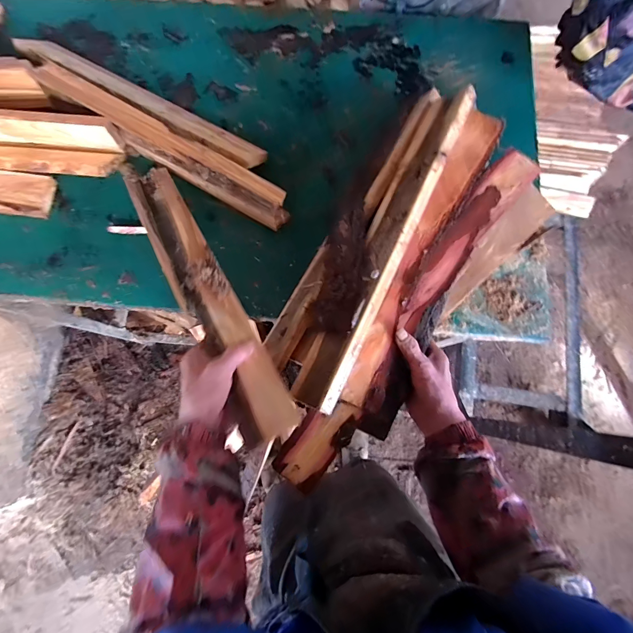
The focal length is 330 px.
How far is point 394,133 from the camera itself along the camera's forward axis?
0.566 metres

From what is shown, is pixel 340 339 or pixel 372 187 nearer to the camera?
pixel 340 339

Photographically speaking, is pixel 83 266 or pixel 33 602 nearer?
pixel 83 266

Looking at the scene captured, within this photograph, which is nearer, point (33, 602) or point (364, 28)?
point (364, 28)

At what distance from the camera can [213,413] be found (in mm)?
379

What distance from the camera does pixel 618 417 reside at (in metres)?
1.355

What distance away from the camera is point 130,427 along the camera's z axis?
1.316 meters

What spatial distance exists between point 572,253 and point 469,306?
3.647 ft

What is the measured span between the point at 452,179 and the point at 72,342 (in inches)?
59.34

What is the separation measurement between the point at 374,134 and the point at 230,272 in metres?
0.348

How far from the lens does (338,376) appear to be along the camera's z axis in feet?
1.320

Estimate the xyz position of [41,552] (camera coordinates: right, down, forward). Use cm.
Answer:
(-102.2, 87.5, 123.6)

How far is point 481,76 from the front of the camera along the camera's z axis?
65.8cm

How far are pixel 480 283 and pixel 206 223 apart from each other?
18.95 inches

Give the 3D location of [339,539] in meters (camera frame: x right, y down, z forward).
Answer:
(0.039, 0.388, 0.577)

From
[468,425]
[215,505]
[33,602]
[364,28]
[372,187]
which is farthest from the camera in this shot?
[33,602]

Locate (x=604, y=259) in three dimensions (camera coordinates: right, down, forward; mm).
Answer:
(1330, -262, 1536)

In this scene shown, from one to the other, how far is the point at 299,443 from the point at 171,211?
0.408 meters

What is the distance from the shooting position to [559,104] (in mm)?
1349

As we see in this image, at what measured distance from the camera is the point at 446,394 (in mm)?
428

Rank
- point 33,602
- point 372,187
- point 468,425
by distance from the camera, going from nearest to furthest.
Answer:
1. point 468,425
2. point 372,187
3. point 33,602

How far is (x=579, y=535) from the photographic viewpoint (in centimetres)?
129.6

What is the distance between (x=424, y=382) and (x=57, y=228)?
0.663m
